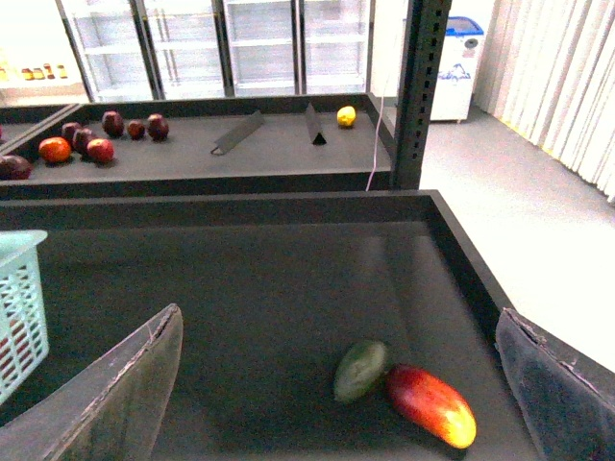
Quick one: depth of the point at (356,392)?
In camera coordinates, the point at (356,392) has a depth of 497 millimetres.
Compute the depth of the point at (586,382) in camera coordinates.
From the viewpoint of this photo, the point at (586,382) is 72 millimetres away.
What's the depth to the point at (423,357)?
The picture puts the point at (423,357) at a depth of 574 millimetres.
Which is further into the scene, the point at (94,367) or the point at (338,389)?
From the camera's viewpoint, the farther of the point at (94,367) and the point at (338,389) is the point at (338,389).
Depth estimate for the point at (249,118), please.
In this image, the depth of the point at (249,118) is roughly 1457 millimetres.
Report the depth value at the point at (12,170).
The distance from the camera to the point at (12,170) is 1065 millimetres.
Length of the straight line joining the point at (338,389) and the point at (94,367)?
Between the point at (338,389) and the point at (94,367), the distance is 468 millimetres.
